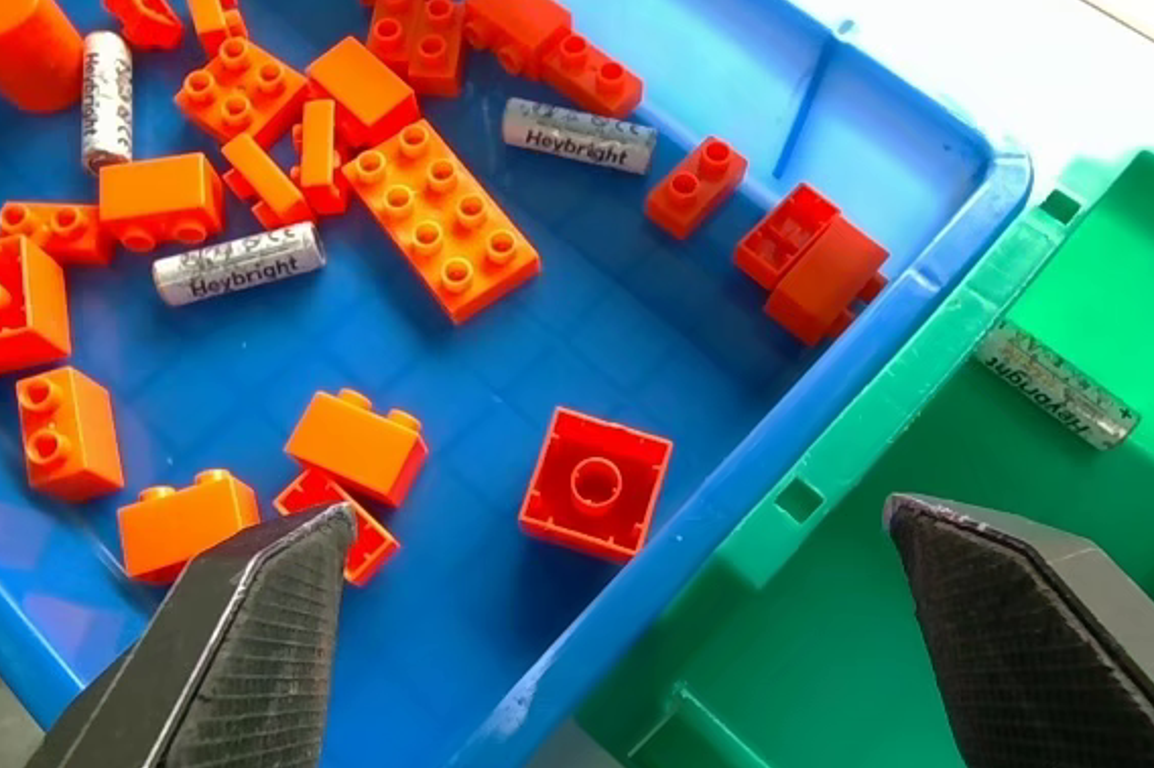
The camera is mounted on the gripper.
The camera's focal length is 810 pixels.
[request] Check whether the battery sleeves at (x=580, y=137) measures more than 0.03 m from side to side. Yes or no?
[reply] No
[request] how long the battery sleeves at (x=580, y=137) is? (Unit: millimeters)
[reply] 46 mm
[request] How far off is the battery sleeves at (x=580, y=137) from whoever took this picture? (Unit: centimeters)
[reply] 23.6 cm
